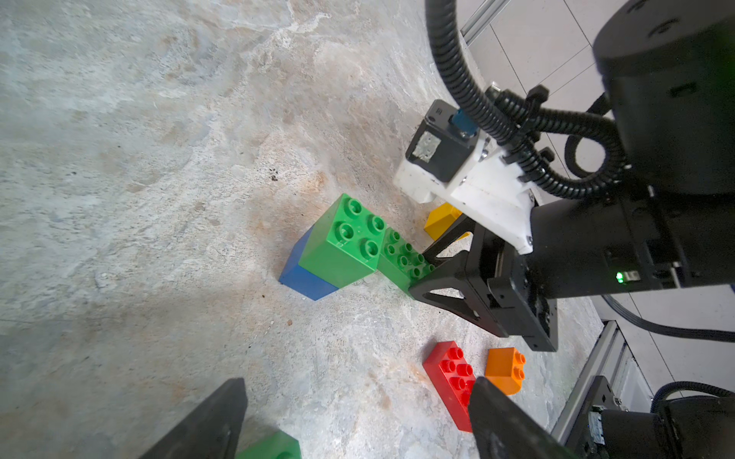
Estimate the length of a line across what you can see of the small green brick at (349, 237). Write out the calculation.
Actual span ≈ 4.6 cm
Edge pixels: (325, 280), (366, 208)
Span in the image = √((366 - 325)² + (280 - 208)²) = 83 px
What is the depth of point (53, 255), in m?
0.122
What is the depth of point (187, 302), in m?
0.145
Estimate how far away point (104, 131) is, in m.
0.151
